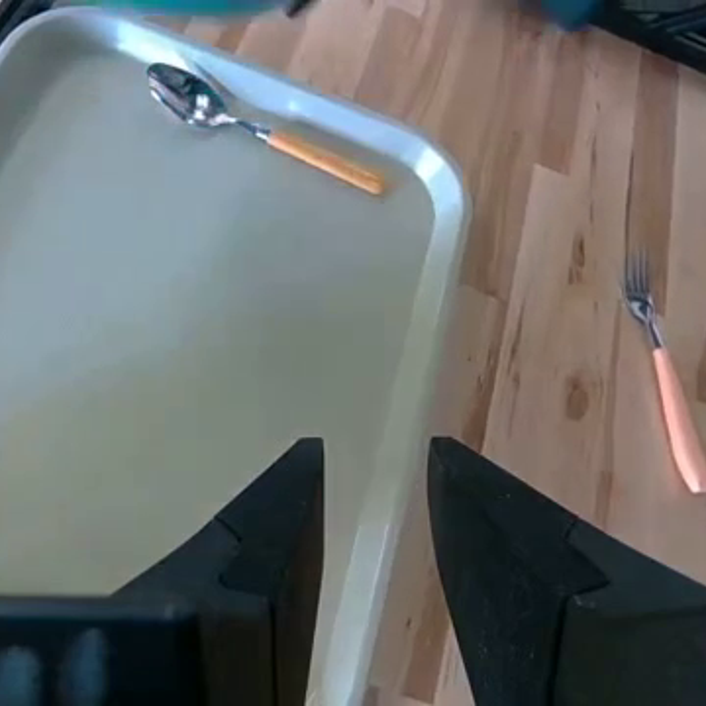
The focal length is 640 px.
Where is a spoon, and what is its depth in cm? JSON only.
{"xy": [179, 89], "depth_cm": 45.7}
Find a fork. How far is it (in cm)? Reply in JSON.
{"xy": [638, 295], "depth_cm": 51.8}
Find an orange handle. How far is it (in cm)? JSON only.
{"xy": [685, 442], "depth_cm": 46.6}
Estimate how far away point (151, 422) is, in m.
0.388
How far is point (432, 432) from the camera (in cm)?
43.0
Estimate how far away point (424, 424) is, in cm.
42.1
